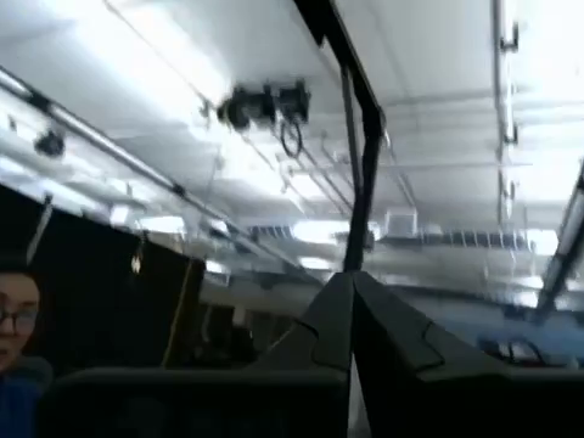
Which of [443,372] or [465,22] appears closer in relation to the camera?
[443,372]

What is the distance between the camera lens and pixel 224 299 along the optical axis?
4.829m

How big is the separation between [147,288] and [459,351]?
2536 mm

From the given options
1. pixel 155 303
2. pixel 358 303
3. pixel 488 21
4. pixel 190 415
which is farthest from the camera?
pixel 155 303

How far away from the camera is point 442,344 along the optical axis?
0.063 m

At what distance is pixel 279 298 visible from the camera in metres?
4.764

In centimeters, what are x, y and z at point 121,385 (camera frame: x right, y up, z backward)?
(-1.5, -1.5, -3.5)

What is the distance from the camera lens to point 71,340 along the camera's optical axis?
1957mm

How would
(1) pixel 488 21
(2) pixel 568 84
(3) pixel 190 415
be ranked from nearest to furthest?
(3) pixel 190 415 < (1) pixel 488 21 < (2) pixel 568 84

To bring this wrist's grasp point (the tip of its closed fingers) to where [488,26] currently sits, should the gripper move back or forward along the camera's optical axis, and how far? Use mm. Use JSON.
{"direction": "forward", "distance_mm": 1084}

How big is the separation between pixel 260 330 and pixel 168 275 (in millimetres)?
2252

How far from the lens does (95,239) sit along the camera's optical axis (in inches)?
84.48

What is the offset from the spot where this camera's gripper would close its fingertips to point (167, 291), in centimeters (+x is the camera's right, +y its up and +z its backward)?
(-80.5, -44.2, -242.0)

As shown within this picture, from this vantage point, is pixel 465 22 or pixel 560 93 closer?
pixel 465 22

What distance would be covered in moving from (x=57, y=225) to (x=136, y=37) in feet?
3.486

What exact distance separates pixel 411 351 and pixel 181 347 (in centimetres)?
270.0

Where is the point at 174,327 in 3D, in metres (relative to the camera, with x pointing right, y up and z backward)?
(-0.747, -0.696, -2.534)

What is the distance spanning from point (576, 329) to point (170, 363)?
4.260m

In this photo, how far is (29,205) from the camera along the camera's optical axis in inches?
74.16

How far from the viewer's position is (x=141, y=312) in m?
2.336

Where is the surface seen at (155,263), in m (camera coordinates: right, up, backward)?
(-0.846, -0.276, -2.471)

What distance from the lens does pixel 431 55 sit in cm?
134.4

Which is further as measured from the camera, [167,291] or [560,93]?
[167,291]

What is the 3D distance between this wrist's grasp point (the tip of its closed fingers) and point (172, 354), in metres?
2.619

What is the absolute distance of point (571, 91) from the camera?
136.7cm

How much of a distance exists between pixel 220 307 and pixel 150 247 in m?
2.478

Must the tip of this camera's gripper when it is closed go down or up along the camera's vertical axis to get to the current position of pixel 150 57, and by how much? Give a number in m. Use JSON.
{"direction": "up", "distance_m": 0.626}
